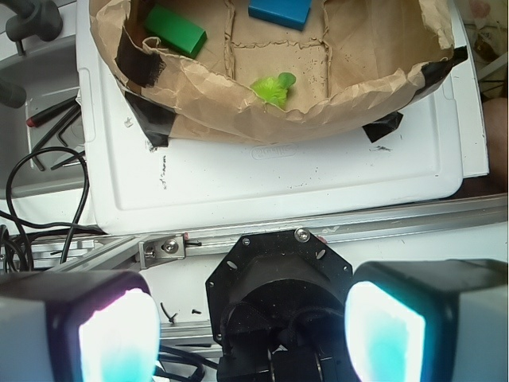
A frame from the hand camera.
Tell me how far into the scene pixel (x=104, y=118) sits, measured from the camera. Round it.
Pixel (x=104, y=118) sits 29 centimeters from the camera.
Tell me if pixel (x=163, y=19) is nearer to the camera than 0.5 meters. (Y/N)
Y
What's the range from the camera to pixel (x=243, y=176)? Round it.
The range from the camera to pixel (x=243, y=176) is 28 centimeters.
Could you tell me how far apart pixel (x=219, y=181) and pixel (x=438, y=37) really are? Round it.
The Euclidean distance from pixel (x=219, y=181) to pixel (x=438, y=37) measures 22 centimeters.
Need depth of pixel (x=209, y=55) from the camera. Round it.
From where the picture was taken, pixel (x=209, y=55) is about 28 centimeters away.
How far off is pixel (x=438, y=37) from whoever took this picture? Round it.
Measured from the camera, pixel (x=438, y=37) is 17 centimeters away.
